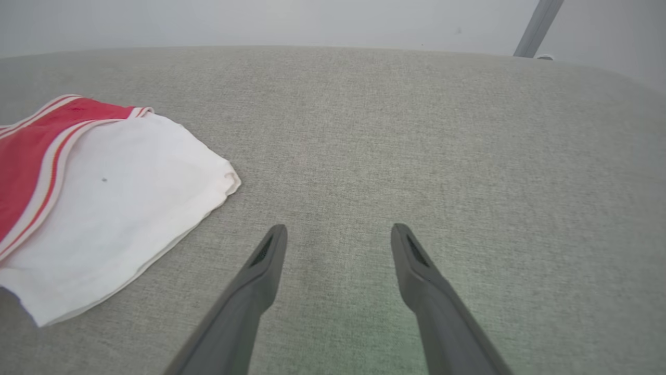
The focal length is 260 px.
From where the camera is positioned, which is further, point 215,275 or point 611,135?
point 611,135

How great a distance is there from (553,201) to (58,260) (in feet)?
1.05

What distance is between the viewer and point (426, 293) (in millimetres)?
79

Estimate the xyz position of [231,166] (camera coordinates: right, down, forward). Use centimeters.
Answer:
(-7.2, -2.9, 18.1)

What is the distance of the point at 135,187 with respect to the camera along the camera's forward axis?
17.1 centimetres

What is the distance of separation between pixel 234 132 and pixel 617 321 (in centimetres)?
27.5

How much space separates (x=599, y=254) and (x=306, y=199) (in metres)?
0.18

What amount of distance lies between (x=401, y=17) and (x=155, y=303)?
1.602 ft

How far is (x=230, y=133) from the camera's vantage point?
20.7 centimetres

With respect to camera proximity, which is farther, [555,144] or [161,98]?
[161,98]

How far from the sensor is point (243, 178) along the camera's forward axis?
0.18m

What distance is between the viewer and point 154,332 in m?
0.14

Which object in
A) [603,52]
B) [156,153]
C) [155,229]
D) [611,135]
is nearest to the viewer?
[155,229]

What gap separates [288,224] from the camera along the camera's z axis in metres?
0.16

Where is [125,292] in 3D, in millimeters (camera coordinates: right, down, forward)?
(-122, 50, 146)

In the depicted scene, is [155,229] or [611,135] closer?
[155,229]

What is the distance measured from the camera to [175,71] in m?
0.27

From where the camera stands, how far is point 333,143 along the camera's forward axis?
198 millimetres

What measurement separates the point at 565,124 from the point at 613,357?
0.18 m

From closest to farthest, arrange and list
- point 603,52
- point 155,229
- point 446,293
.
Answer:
1. point 446,293
2. point 155,229
3. point 603,52

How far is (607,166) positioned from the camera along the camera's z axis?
0.19 metres

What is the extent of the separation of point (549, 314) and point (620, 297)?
0.05 meters

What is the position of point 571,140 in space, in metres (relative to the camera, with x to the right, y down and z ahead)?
(0.191, -0.054, 0.201)
